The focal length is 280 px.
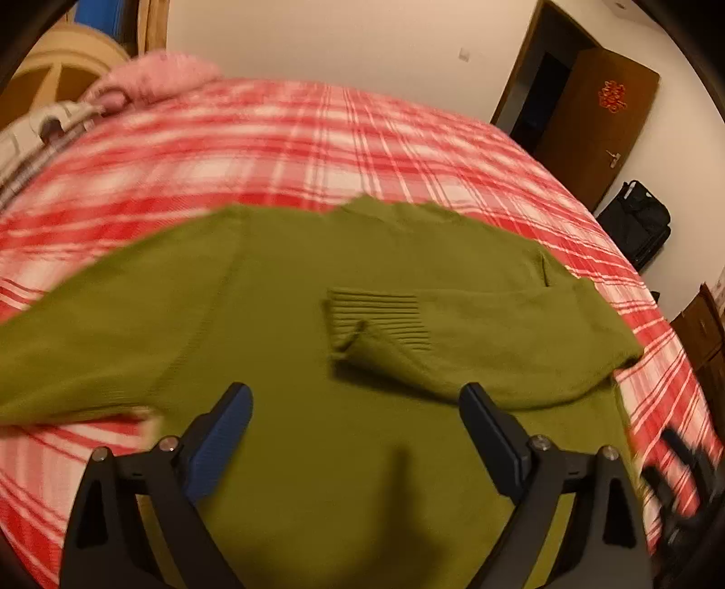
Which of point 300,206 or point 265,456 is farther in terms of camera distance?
point 300,206

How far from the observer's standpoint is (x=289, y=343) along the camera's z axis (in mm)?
159

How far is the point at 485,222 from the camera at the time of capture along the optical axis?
316 millimetres

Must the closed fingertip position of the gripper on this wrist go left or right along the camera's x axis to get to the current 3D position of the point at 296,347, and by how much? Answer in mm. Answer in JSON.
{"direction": "left", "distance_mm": 33}

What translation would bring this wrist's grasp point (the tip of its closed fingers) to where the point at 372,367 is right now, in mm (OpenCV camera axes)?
(10, -1, 24)

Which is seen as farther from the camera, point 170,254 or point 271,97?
point 271,97

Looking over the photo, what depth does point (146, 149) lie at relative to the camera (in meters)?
0.292

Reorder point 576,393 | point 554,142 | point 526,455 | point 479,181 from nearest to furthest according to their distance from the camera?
point 526,455, point 576,393, point 479,181, point 554,142

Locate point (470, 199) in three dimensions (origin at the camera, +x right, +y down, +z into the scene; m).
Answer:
(0.167, -0.157, 0.350)

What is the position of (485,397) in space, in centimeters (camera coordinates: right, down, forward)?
(5.2, 3.5, 9.8)

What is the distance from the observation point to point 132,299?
0.481 feet

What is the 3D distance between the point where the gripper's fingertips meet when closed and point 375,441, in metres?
0.037

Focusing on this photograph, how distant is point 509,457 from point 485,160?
0.681 meters

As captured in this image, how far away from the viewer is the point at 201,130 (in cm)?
35.1

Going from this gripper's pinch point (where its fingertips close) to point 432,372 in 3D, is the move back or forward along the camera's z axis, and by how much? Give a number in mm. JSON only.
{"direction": "forward", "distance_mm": 35}

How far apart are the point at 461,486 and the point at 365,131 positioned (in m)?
0.568

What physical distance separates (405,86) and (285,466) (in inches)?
85.23

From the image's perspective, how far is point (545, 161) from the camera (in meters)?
1.962

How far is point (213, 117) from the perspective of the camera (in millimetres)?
406

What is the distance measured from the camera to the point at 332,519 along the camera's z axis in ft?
0.347

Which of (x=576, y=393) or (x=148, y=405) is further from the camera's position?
(x=576, y=393)

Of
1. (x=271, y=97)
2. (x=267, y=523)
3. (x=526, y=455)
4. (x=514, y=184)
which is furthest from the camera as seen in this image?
(x=271, y=97)

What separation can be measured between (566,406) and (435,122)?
878mm

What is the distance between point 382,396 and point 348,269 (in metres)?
0.101

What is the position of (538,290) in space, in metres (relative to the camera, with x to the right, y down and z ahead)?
(0.193, -0.019, 0.243)

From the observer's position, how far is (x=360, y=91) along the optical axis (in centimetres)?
85.8

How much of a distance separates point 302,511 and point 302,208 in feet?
0.824
